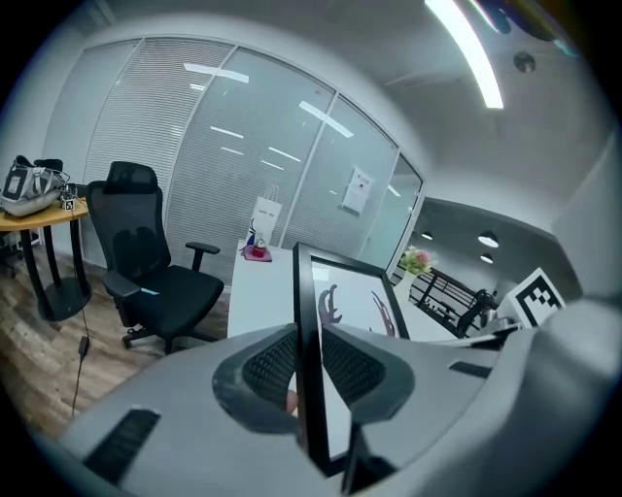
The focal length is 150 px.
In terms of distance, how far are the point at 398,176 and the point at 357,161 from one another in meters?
0.855

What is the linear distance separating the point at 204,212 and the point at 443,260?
259.92 inches

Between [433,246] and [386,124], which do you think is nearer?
[386,124]

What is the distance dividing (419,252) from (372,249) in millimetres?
1555

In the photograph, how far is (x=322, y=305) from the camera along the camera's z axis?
12.4 centimetres

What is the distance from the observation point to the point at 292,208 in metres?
1.353

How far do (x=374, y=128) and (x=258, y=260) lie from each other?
195.6 cm

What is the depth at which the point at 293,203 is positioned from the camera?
4.407 feet

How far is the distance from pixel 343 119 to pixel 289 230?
1.316m

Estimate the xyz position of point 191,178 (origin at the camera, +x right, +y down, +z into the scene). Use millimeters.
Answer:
(-951, -581, 921)

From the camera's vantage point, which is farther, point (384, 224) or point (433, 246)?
point (433, 246)

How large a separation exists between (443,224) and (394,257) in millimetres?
4024

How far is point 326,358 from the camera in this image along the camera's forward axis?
0.098 metres

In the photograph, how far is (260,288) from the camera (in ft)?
1.518

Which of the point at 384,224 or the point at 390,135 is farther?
the point at 384,224

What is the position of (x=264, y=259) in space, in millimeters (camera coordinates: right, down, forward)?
(-212, 46, 669)

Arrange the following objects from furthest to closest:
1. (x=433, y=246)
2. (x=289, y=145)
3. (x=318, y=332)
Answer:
(x=433, y=246) → (x=289, y=145) → (x=318, y=332)

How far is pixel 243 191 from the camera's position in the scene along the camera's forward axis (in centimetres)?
113.7

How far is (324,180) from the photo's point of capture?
4.533 feet

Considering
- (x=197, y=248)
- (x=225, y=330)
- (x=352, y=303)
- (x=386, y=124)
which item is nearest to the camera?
(x=352, y=303)

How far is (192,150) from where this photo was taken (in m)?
0.842

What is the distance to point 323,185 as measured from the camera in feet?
4.600

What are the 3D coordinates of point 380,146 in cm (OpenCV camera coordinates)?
(87.0, -128.9, 148.5)
